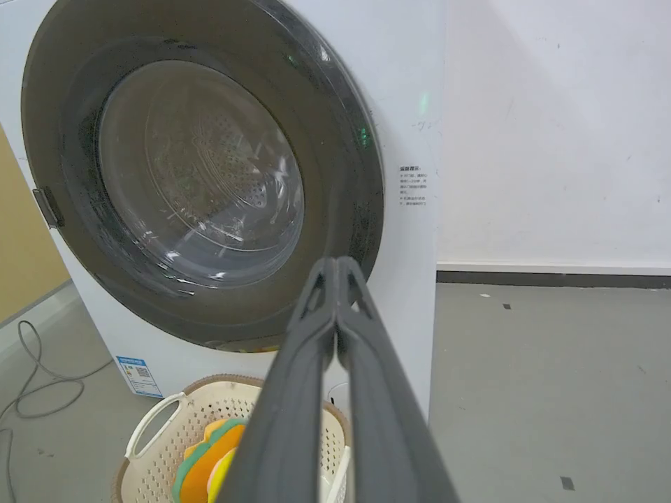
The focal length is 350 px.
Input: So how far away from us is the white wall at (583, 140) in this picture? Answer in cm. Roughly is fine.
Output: 76 cm
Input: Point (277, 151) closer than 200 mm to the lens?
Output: Nope
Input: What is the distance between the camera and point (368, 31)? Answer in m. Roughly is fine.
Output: 0.33 m
